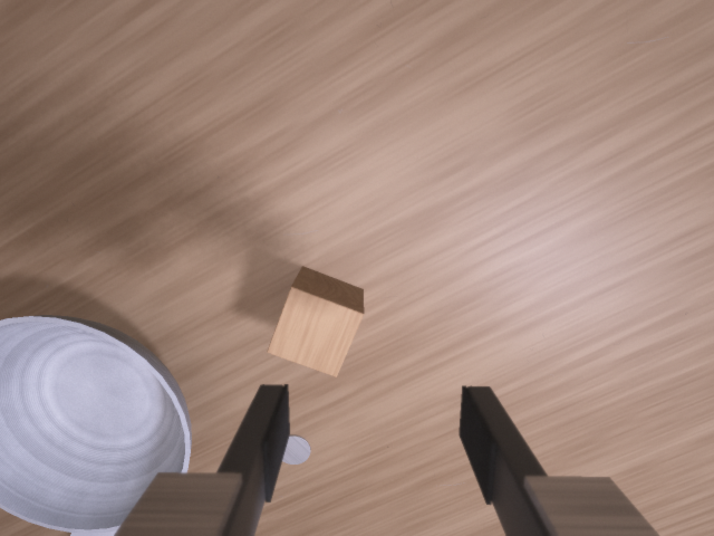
line length the coin seen at (297, 450) to the bowl seen at (84, 422): 14.6 cm
line length the cube seen at (318, 322) to the spot at pixel (455, 365): 10.5 cm
line length the spot at pixel (663, 240) to the spot at pixel (295, 482): 28.9 cm
